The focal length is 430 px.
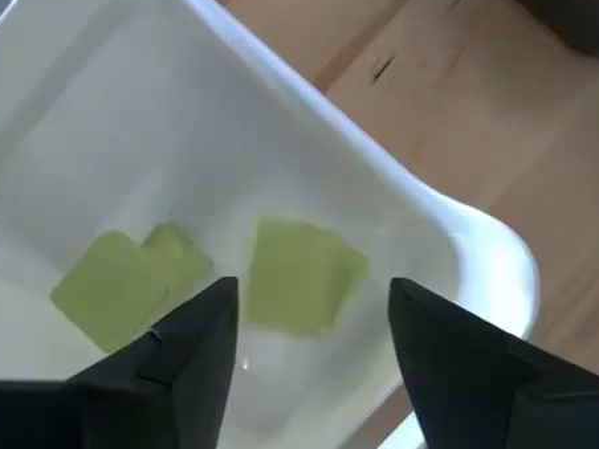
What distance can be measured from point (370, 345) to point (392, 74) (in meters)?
0.122

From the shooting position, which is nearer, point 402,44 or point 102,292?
point 102,292

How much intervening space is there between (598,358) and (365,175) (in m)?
0.132

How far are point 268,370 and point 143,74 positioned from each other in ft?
0.474

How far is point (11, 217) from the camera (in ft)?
0.626

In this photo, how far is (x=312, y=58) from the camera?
0.194 m

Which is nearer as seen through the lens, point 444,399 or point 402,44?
point 444,399

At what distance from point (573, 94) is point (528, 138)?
0.088ft

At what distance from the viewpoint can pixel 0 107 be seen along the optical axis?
0.176 meters

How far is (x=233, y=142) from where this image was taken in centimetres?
19.1

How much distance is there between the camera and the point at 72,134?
0.190 metres

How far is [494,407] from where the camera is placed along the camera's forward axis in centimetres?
6.6

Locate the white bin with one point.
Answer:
(477, 269)

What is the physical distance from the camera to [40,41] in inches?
6.55

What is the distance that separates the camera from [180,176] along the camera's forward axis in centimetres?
19.1

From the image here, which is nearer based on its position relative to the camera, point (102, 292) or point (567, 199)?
point (102, 292)

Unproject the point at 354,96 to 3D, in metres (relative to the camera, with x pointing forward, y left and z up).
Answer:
(0.194, -0.024, 0.058)

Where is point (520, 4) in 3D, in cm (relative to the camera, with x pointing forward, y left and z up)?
(19.1, -9.7, 9.6)
